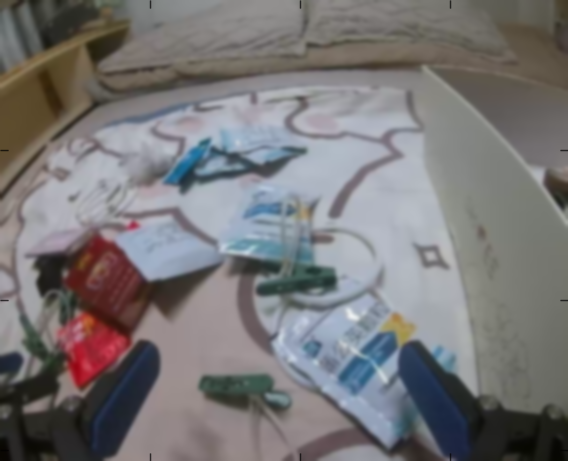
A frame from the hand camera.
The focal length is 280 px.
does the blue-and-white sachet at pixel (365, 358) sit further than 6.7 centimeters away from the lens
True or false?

true

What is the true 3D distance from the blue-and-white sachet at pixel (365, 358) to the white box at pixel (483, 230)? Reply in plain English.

As the crow flies, the blue-and-white sachet at pixel (365, 358) to the white box at pixel (483, 230) is 10.5 centimeters.

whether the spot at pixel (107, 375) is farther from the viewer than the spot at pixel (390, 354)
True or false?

false

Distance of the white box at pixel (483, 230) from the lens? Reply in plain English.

The picture puts the white box at pixel (483, 230) at a depth of 14.0 centimeters.

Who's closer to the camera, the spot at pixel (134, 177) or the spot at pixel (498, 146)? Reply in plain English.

Of the spot at pixel (134, 177) and the spot at pixel (498, 146), the lower depth value goes to the spot at pixel (498, 146).

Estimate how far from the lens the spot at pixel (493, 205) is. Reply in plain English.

The estimated depth of the spot at pixel (493, 205) from the camera is 12.3 centimeters.

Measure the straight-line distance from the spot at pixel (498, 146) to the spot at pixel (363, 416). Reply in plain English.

The distance separating the spot at pixel (498, 146) and the spot at pixel (363, 416) is roughly 15.5 centimeters.

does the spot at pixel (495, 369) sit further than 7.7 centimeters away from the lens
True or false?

true

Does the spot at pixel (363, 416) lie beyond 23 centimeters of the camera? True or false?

false

